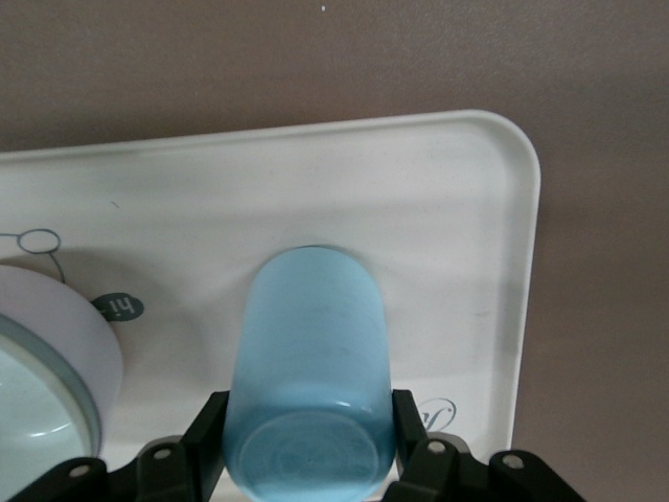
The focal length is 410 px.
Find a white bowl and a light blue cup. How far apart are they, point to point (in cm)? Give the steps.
White bowl: pixel (47, 366), depth ≈ 14.5 cm
Light blue cup: pixel (310, 366), depth ≈ 12.5 cm
Gap across the image ≈ 9.7 cm
Depth gap = 14.5 − 12.5 = 2.0 cm
Total distance = √(gap across the image² + depth gap²) = √(9.7² + 2.0²) = 9.9 cm
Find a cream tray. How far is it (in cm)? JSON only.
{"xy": [450, 209], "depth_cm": 18.7}
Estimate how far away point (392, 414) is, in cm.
14.3
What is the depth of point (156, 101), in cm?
16.5
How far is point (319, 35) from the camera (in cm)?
15.8
